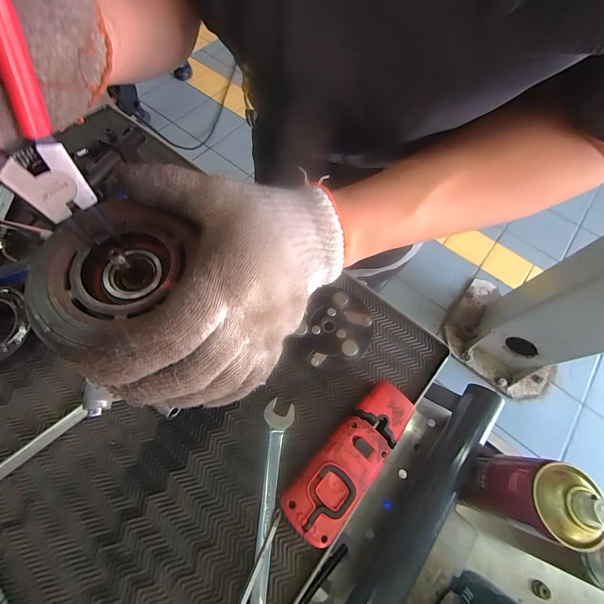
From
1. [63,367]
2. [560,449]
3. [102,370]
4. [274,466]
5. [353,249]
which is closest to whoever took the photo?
[102,370]

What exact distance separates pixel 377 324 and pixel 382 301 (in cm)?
3.3

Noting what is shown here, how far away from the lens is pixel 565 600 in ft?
1.13

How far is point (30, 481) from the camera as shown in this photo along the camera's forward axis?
29.0cm

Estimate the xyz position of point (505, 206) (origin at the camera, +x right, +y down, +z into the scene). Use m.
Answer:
(0.159, -0.074, 0.229)

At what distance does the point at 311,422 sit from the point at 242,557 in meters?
0.13

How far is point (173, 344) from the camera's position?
13.8 centimetres

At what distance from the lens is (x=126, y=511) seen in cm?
27.9

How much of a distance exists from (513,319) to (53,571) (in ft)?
3.99

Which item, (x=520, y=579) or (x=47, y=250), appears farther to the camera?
(x=520, y=579)

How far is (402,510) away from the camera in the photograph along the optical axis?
338 millimetres

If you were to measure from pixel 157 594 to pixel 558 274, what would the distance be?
116.8cm

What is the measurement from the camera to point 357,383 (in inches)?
13.53

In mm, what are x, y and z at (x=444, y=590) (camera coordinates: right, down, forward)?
(153, 310, 316)

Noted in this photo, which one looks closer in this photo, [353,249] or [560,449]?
[353,249]

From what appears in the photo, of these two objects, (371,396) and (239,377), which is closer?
(239,377)

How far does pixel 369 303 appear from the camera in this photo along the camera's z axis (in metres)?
0.38

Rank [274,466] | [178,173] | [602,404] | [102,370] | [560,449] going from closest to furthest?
[102,370] < [178,173] < [274,466] < [560,449] < [602,404]

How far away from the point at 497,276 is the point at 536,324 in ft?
1.57

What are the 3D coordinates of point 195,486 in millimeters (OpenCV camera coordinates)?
(-105, 182, 289)

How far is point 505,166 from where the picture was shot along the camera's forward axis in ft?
0.70

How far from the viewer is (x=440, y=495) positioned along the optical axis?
319 millimetres

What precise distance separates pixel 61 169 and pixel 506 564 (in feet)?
1.85
